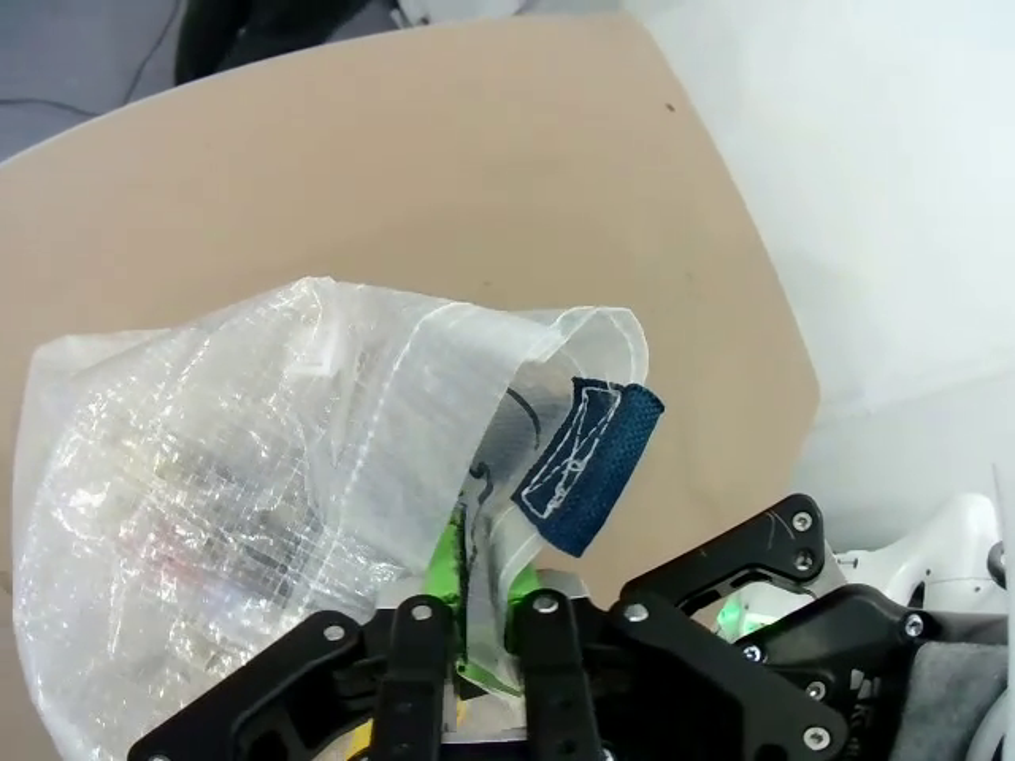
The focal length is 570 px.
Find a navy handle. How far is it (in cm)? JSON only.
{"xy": [587, 466], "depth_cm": 12.8}
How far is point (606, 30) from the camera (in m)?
0.541
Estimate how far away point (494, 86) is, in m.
0.426
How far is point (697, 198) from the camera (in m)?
0.597
